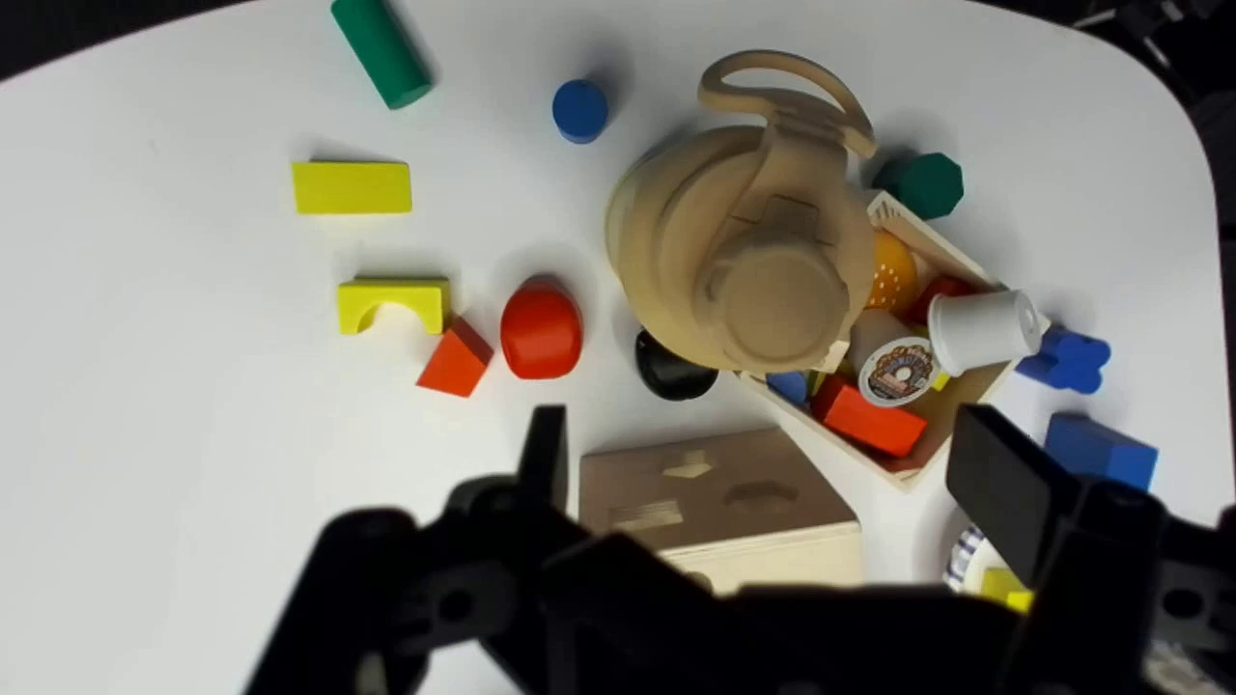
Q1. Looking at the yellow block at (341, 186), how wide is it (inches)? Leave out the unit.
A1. 1.2

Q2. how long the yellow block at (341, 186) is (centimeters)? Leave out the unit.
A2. 6.4

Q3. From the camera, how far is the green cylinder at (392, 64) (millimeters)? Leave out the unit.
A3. 395

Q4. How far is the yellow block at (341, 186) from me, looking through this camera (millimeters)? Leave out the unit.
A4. 416

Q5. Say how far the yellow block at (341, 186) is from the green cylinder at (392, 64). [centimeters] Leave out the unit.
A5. 7.7

